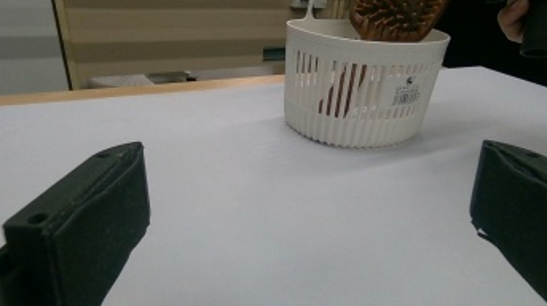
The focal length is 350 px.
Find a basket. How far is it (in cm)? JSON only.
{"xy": [359, 82], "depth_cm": 29.4}
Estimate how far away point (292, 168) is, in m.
0.289
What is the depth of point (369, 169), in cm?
29.5
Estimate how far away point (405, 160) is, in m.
0.314
